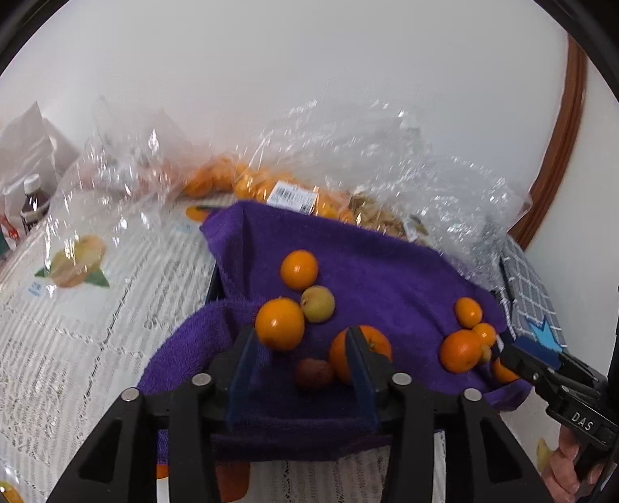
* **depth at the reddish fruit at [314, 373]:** 0.13 metres
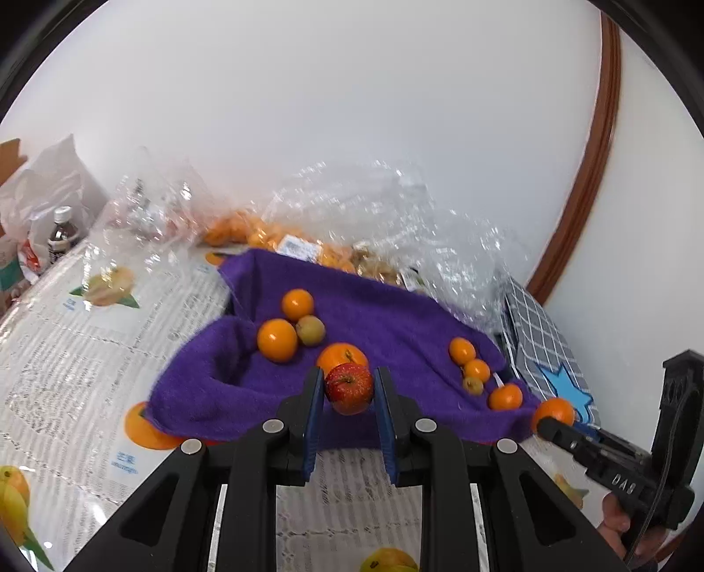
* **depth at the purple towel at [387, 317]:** 0.35 metres
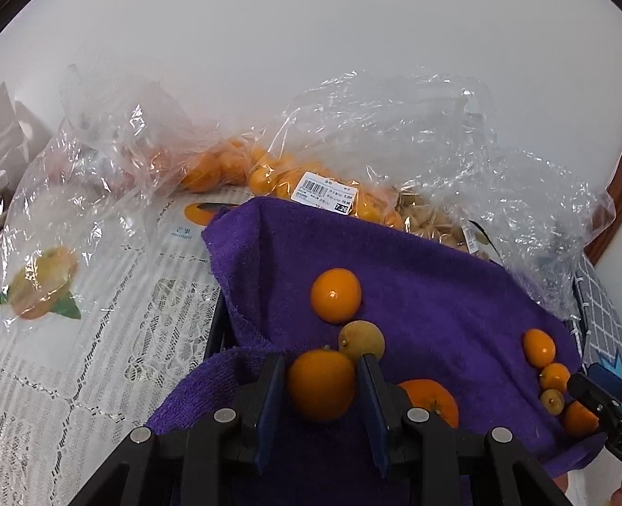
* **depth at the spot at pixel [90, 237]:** 0.16 metres
